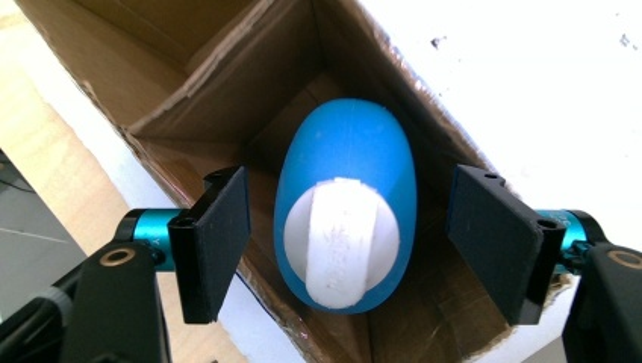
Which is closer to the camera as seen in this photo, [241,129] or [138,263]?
[138,263]

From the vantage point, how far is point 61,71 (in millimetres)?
252

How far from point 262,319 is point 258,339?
17 mm

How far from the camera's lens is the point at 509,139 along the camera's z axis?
24.1cm

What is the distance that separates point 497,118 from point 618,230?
124 millimetres

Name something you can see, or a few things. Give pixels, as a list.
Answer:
- box (227, 76)

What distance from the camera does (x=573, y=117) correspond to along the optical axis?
237 mm

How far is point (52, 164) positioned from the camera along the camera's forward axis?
0.853 feet

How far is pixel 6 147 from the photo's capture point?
0.859 feet

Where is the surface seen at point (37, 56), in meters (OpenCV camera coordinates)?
(-0.220, -0.097, 0.252)

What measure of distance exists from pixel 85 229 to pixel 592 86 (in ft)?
1.309

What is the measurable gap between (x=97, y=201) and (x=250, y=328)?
15.9cm

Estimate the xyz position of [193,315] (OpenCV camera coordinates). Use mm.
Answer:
(-30, 31, 77)

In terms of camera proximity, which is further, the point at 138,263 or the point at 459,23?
the point at 459,23

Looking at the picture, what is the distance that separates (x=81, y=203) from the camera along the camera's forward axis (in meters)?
0.260

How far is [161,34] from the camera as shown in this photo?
24.2 cm

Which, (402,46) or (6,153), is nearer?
(402,46)

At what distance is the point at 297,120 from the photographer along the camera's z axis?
26.4 centimetres
